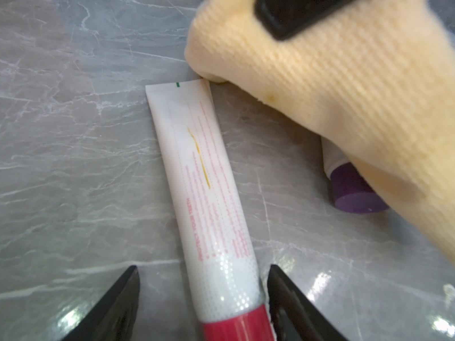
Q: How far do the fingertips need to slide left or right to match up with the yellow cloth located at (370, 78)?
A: Right 5.5 cm.
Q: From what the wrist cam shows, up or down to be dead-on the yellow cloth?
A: Up.
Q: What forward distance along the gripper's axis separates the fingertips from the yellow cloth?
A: 0.7 cm.
